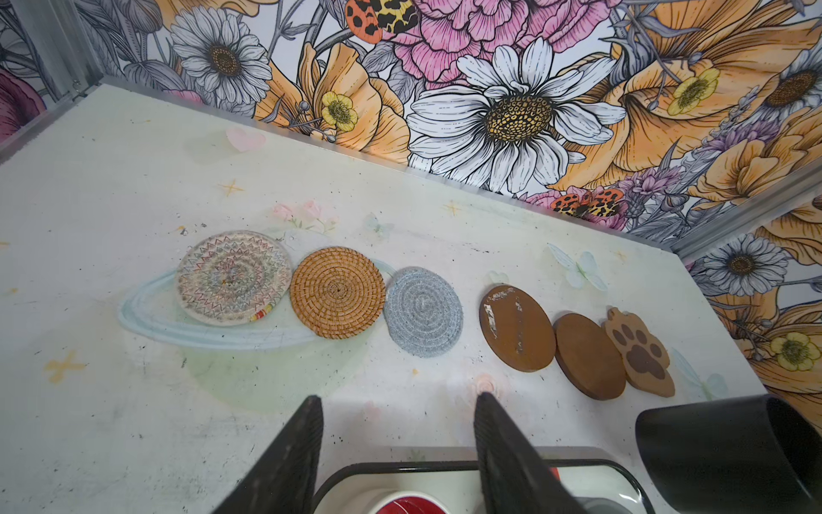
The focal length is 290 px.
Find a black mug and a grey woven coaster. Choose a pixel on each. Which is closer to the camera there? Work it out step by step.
Black mug: pixel (732, 455), depth ≈ 21.6 cm
Grey woven coaster: pixel (424, 307), depth ≈ 35.7 cm
Compare the depths: 21.6 < 35.7
Closer to the camera: black mug
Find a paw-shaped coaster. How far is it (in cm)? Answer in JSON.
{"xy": [646, 359], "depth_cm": 43.4}
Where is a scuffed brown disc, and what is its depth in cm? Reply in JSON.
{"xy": [518, 330], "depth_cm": 37.8}
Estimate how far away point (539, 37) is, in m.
0.387
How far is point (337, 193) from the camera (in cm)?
42.5
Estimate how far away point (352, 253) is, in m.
0.365
